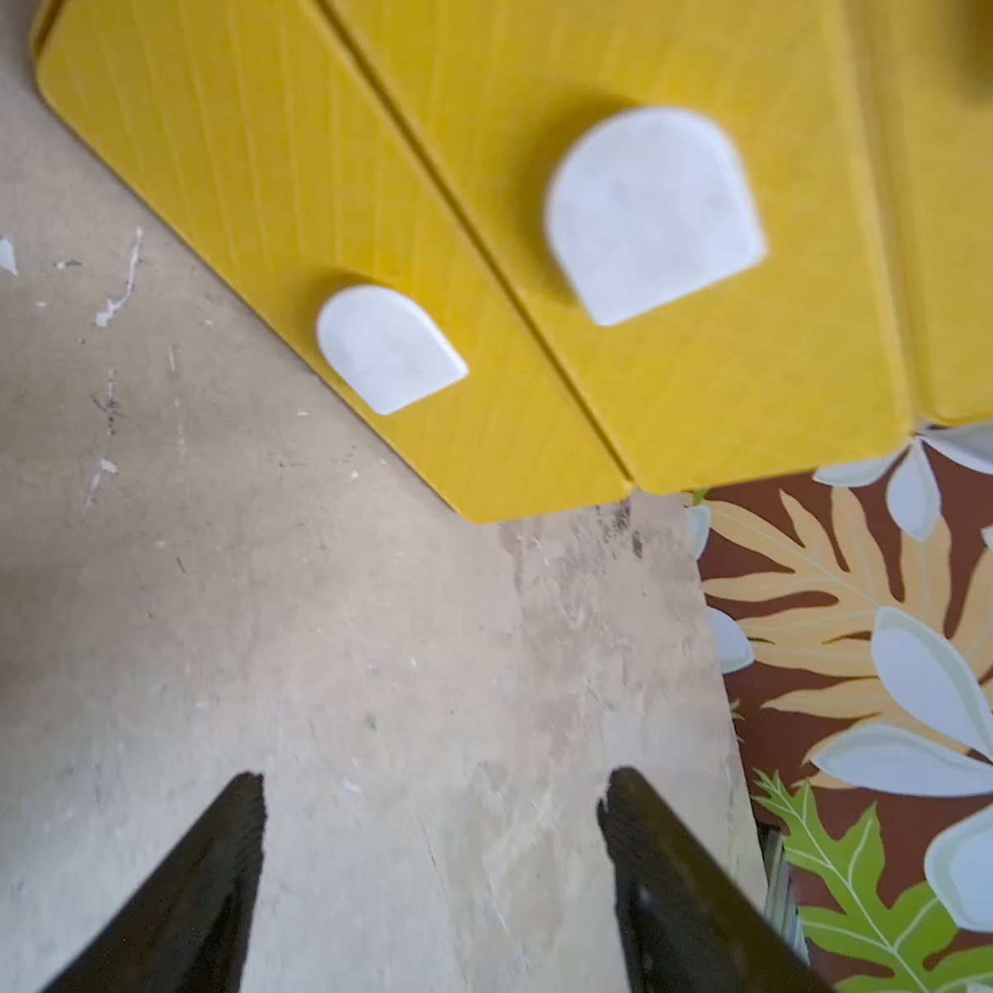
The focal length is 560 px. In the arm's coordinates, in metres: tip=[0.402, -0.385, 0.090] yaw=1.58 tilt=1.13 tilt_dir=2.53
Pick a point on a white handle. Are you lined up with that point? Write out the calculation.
White handle: at (650, 229)
Spot straight below the gripper: (217, 775)
Gap right in the picture ≈ 0.001 m
Gap up in the picture ≈ 0.088 m
Picture right, in the arm's axes = (cos(yaw), sin(yaw)) = (cos(1.58), sin(1.58)) = (-0.009, 1.000)
Picture up, in the arm's axes = (-sin(yaw), cos(yaw)) = (-1.000, -0.009)
Move = gap right × picture right + gap up × picture up = 0.001 × (-0.009, 1.000) + 0.088 × (-1.000, -0.009) = (-0.088, 0.000) m
New position = tip + move = (0.402, -0.385) + (-0.088, 0.000) = (0.314, -0.385) m
Length of the move = √((-0.088)² + 0.000²) = 0.088 m
Lined up (within 0.02 m)? 0.088 ≥ 0.02, so no
